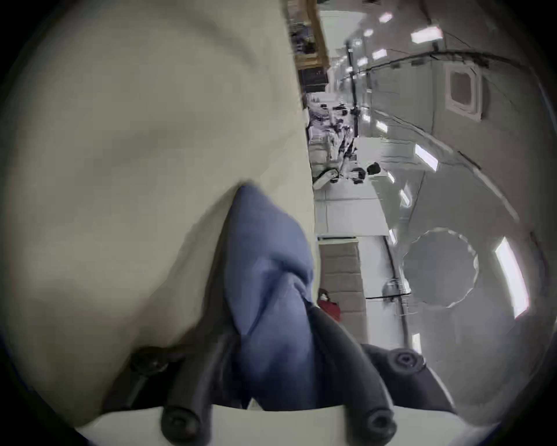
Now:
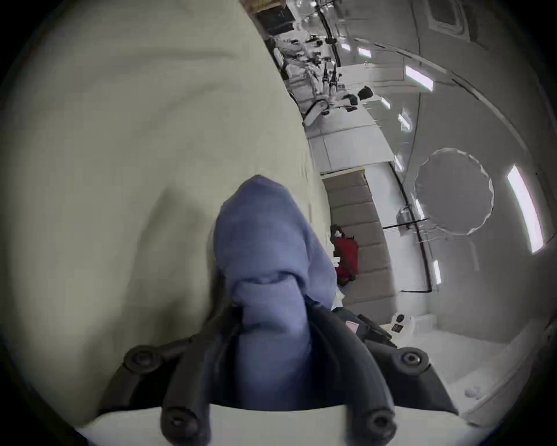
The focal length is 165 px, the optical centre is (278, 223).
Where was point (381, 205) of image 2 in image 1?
[368, 277]
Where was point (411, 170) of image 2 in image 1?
[402, 247]
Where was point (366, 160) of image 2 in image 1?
[362, 231]
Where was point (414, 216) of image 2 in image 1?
[400, 289]
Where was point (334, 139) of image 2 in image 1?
[336, 207]
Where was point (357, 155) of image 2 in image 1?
[355, 225]
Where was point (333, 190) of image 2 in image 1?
[326, 257]
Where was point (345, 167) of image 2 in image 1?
[342, 235]
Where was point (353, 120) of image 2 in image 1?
[358, 192]
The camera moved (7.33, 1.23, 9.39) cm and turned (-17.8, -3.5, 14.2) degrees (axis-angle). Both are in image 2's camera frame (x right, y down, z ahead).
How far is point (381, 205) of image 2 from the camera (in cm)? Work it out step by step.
Match in image 1: (368, 277)
Lens distortion: too large to triangulate
Depth by eye ≈ 618.3 cm
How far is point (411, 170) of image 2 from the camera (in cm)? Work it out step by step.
Match in image 1: (402, 247)
Lens distortion: too large to triangulate
Depth by eye ≈ 559.4 cm
